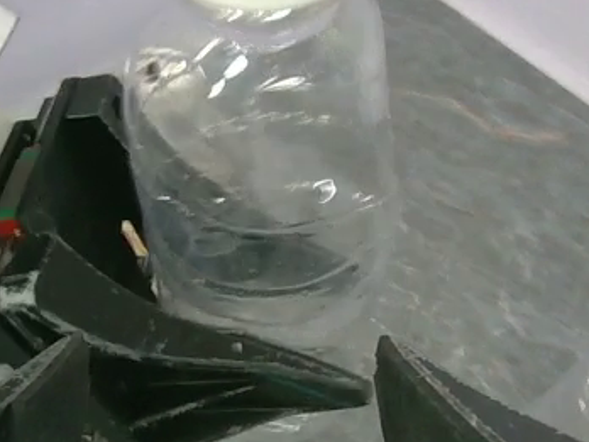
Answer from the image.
1. Camera distance of the point at (410, 80) (m)? Tell me briefly.
Maybe 0.746 m.
2. distance the point at (488, 234) and the point at (588, 187)
(in m) Tell me briefly.
It comes to 0.127 m.
3. Estimate depth: the point at (500, 319). (in m) Tell me briefly.
It's roughly 0.583 m from the lens.
4. Distance from camera: which is greater, the point at (557, 325) or the point at (588, 187)? Tell me briefly.
The point at (588, 187) is the more distant one.
5. Is the point at (550, 276) at a shallower depth than the point at (77, 300)?
no
6. What is the depth value of the point at (488, 234) (m)? Tell me briefly.
Close to 0.635 m.
7. What is the direct line distance between the point at (410, 80) and the point at (77, 300) (m)? Tell me briefly.
About 0.634 m.
8. Say how far the point at (557, 325) is from the point at (500, 319). (in m) Tell me briefly.
0.050 m or so.
